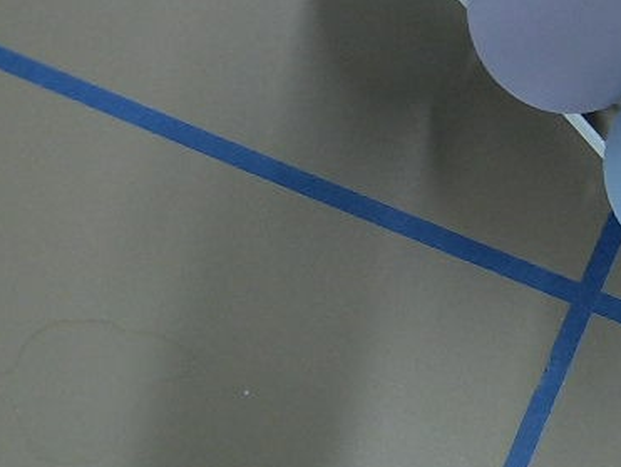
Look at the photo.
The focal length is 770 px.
Prompt: The surface at (261, 206) from the surface at (221, 317), distance?
Response: ~5.4 centimeters

Prompt: Tell me how far into the scene the surface at (76, 9) sits, measured from the camera.
Response: ~37.0 centimeters

Prompt: Depth to the surface at (464, 166), please.
Response: ~34.6 centimeters

Prompt: Tell me the distance between the surface at (472, 67) and the surface at (181, 350).
Response: ~18.5 centimeters

